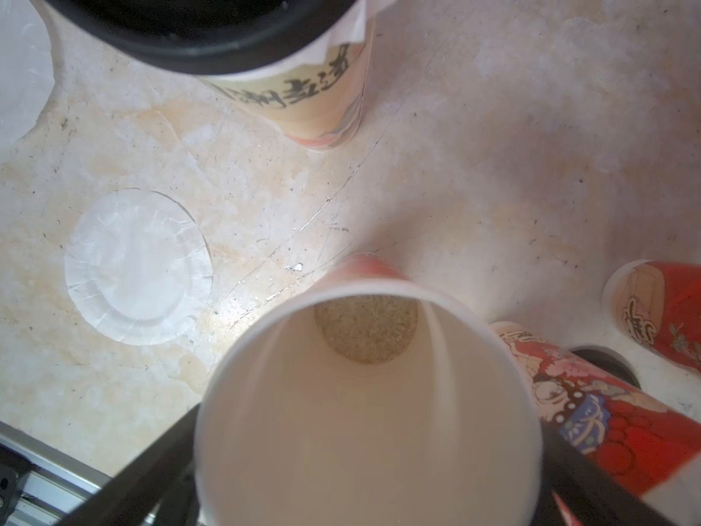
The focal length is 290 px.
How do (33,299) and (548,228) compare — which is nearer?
(548,228)

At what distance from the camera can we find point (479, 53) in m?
0.213

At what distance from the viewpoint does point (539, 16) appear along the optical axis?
0.684 feet

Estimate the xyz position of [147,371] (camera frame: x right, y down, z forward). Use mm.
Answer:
(-175, 87, 257)

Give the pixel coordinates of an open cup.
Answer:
[367,433]

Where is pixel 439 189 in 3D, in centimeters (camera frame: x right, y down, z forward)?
(6.9, -5.4, 22.8)

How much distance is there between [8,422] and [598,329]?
1.690 ft

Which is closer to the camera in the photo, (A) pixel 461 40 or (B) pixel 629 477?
(B) pixel 629 477

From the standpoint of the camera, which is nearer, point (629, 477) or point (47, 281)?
point (629, 477)

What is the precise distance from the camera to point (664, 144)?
21.7 centimetres

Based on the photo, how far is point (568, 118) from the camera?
8.56 inches

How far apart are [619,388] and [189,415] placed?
0.174 m

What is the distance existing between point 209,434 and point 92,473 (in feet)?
0.998

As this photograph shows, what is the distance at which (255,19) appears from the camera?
0.056 m

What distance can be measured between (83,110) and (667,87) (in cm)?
44.2

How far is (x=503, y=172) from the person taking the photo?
0.737ft

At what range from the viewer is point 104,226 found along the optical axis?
239 millimetres

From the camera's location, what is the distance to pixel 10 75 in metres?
0.222
